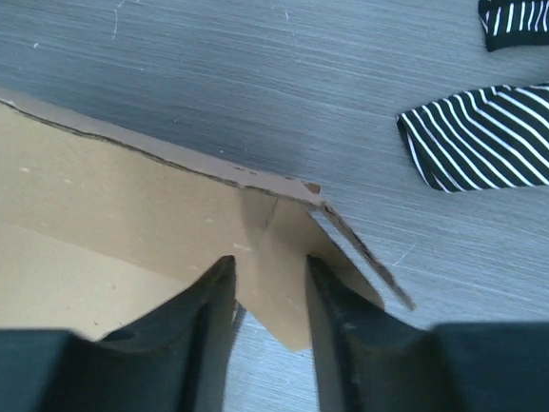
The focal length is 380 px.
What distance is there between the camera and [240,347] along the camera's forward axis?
0.348 meters

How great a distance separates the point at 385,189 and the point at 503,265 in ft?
0.408

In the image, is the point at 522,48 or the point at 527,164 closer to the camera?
the point at 527,164

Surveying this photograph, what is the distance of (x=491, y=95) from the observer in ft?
1.056

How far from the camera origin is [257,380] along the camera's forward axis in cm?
34.6

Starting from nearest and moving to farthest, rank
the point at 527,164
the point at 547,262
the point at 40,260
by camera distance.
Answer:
the point at 527,164 < the point at 547,262 < the point at 40,260

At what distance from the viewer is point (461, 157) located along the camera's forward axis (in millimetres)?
307

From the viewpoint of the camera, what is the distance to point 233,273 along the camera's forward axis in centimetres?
14.6

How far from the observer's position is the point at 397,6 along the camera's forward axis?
33.9 centimetres

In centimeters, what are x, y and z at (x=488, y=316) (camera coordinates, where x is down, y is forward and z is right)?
(9.9, 33.0, 19.2)

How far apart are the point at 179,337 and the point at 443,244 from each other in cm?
31.4

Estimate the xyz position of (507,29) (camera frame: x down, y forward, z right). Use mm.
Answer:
(-148, 314, 195)

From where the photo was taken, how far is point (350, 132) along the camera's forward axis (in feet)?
1.121

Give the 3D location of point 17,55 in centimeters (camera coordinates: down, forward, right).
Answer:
(-14.9, 37.0, -25.5)

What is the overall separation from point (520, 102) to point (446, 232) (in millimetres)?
119

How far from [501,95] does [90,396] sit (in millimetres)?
354

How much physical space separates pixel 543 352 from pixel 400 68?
0.347 metres

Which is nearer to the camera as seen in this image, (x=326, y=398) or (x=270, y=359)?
(x=326, y=398)

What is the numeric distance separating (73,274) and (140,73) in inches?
7.92

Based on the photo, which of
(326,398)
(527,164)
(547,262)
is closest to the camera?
(326,398)

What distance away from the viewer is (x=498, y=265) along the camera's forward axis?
0.330m

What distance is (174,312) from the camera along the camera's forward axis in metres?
0.087
